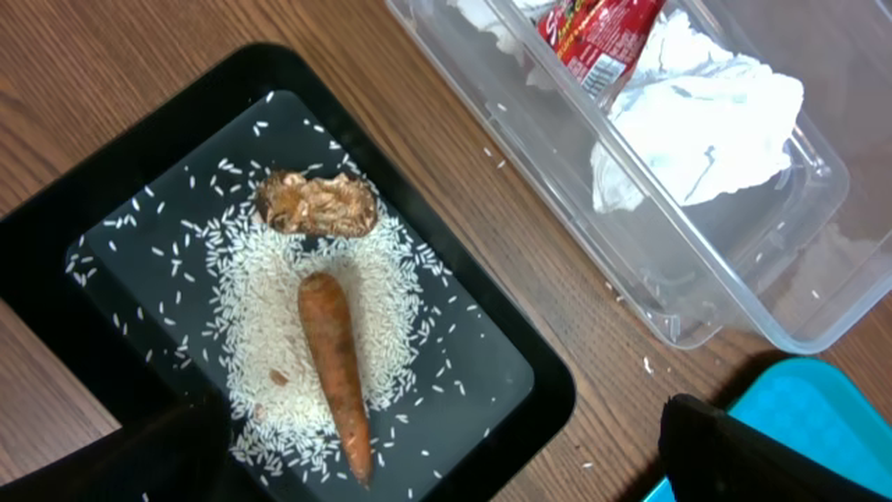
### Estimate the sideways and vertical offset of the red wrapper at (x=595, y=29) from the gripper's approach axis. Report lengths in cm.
right 9.3 cm; up 7.4 cm

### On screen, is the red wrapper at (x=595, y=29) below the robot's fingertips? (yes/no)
no

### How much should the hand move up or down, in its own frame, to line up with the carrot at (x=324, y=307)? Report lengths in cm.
down 6.0 cm

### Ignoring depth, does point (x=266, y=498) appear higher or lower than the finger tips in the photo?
lower

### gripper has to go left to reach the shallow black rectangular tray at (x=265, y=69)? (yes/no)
yes

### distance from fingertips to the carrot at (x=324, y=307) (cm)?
approx. 16.0 cm

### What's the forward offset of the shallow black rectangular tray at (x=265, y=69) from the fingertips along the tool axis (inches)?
approx. 8.1 in

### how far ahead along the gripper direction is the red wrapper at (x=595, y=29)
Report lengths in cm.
approx. 24.4 cm

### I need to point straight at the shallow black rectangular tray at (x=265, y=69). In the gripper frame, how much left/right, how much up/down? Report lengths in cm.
left 10.4 cm; up 5.3 cm

